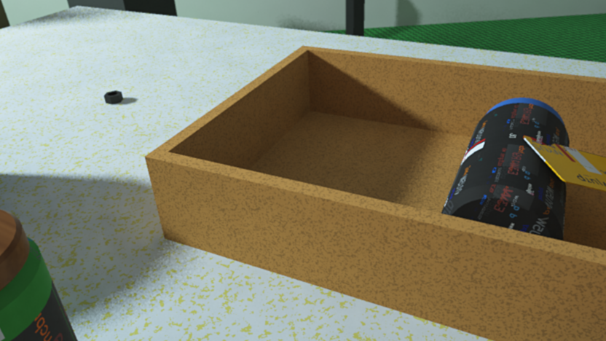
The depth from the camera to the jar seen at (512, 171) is 0.314 m.
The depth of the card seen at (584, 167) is 0.337 m.
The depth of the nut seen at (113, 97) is 0.621 m.
